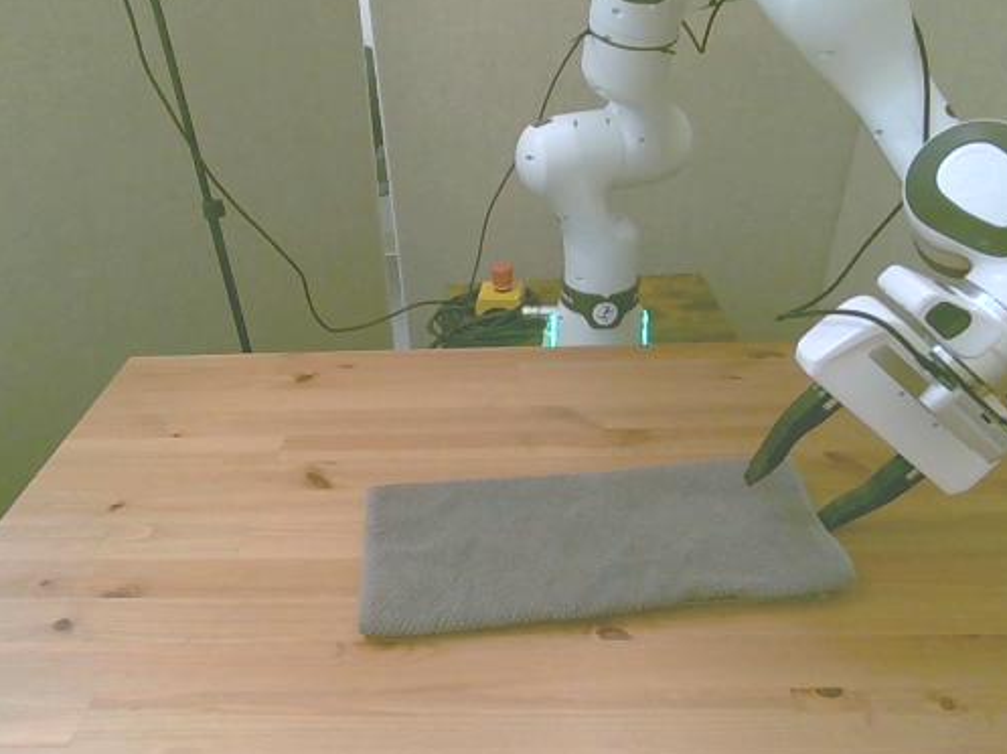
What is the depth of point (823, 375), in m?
0.603
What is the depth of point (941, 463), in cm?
64.0
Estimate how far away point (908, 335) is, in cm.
57.9
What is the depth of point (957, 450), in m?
0.635
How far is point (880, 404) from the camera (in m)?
0.614
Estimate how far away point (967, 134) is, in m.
0.577
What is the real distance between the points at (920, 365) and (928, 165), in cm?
14.9
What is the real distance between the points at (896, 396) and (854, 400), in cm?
3.2
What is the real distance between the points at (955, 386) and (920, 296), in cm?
8.3
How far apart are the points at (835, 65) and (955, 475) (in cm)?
36.6
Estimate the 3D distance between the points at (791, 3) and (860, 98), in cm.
11.5
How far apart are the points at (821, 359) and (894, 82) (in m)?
0.295
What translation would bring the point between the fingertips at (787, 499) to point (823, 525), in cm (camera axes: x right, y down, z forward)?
3.3, 2.3, 0.5
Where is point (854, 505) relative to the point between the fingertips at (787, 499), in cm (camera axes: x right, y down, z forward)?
5.3, 0.4, -0.9
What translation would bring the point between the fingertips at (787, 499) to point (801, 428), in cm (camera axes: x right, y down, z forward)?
-0.7, -6.2, -4.6
